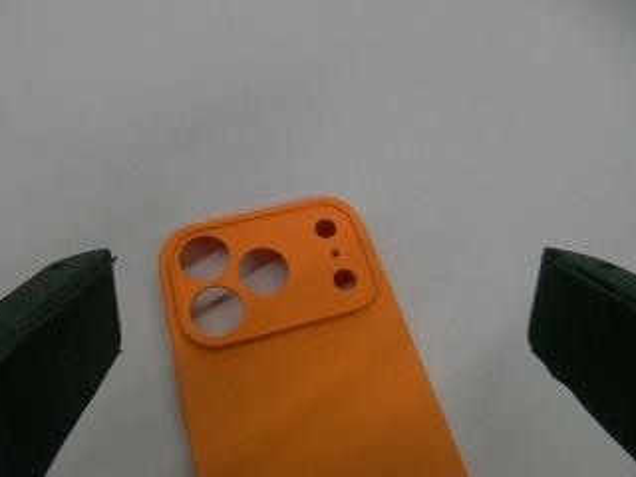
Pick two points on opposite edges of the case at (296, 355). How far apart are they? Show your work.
Physical size ≈ 7.4 cm
Opposite edges: (178, 379), (408, 333)
Size in the image = √((408 - 178)² + (379 - 333)²) = 235 px
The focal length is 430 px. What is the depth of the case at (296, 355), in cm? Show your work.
Depth = focal length · physical size / size in the image = 430 · 7.4 / 235 = 13.5 cm
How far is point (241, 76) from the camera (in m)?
0.21
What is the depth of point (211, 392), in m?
0.13
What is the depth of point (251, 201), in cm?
17.4
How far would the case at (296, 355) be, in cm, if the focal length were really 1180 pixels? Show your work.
Depth = focal length · physical size / size in the image = 1180 · 7.4 / 235 = 37.2 cm
